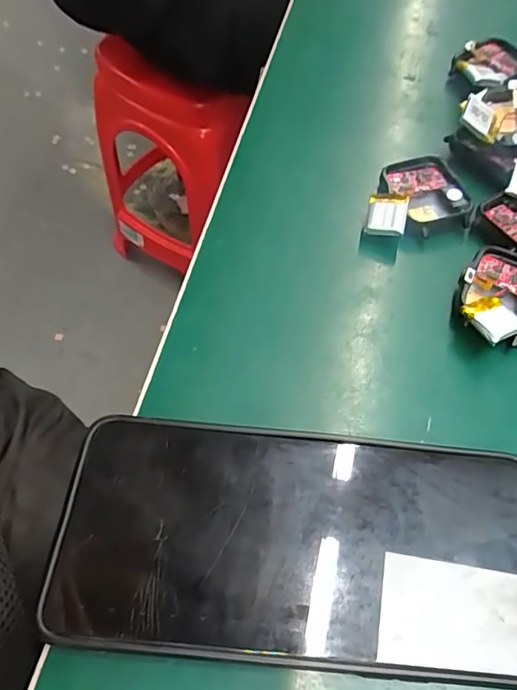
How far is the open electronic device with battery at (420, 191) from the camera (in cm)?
25.0
